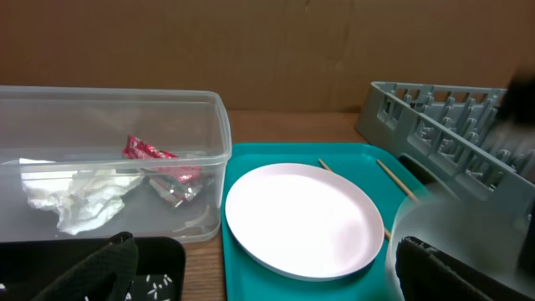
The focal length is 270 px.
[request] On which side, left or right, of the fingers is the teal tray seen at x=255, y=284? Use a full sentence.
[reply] The side of the gripper that the teal tray seen at x=255, y=284 is on is the left.
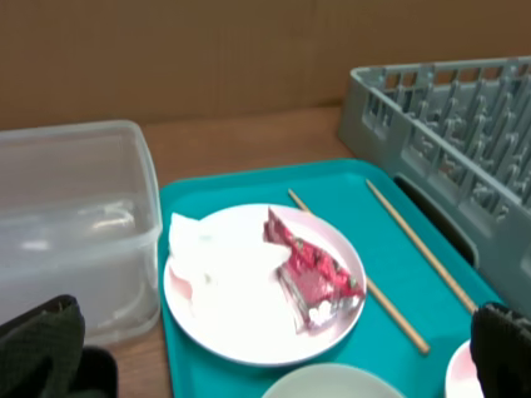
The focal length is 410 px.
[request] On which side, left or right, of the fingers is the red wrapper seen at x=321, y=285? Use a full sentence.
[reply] The side of the gripper that the red wrapper seen at x=321, y=285 is on is the right.
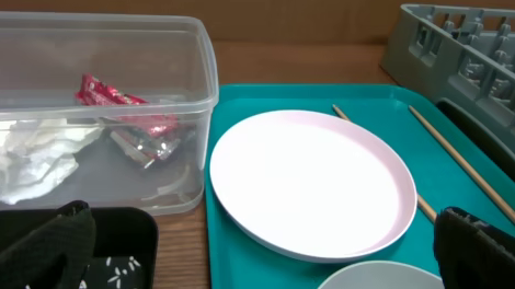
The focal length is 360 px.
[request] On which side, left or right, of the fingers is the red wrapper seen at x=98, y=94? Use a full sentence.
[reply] The side of the gripper that the red wrapper seen at x=98, y=94 is on is the left.
